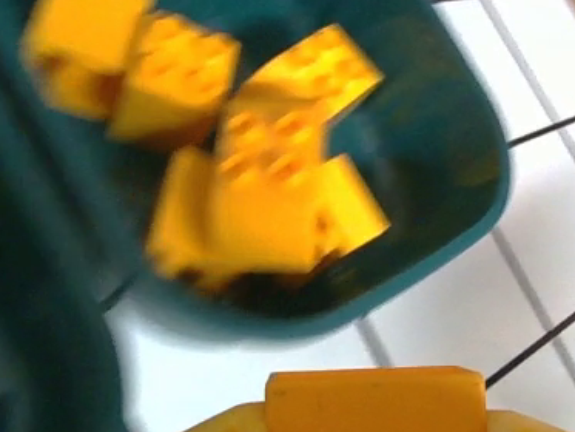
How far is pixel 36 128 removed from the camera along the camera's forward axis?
0.16 m

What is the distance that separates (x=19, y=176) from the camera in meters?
0.16

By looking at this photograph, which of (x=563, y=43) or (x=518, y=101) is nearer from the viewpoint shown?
(x=518, y=101)

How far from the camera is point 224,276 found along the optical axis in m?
0.21

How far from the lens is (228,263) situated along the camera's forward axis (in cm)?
20.0

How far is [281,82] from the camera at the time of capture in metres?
0.24

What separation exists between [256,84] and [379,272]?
0.281 feet

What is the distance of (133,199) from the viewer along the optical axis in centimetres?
23.2

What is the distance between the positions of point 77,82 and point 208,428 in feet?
0.55

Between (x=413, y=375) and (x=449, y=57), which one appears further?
(x=449, y=57)

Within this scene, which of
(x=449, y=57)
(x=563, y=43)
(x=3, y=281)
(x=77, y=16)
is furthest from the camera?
(x=563, y=43)

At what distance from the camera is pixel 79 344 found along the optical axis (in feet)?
0.52

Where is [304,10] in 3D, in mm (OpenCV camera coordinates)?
(9, -100, 298)

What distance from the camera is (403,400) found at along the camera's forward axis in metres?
0.08

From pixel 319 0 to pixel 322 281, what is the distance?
138mm

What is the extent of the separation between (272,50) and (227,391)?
156 millimetres

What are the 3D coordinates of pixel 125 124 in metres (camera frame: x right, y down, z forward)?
(-0.058, -0.033, 0.231)

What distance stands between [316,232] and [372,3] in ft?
0.40

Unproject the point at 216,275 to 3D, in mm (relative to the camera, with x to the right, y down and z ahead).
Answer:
(-23, 20, 207)

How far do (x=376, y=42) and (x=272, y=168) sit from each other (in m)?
0.12

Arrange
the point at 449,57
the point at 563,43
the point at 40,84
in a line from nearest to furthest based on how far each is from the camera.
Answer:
the point at 40,84, the point at 449,57, the point at 563,43

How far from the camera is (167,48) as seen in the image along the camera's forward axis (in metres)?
0.21

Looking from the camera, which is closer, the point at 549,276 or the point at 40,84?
the point at 40,84
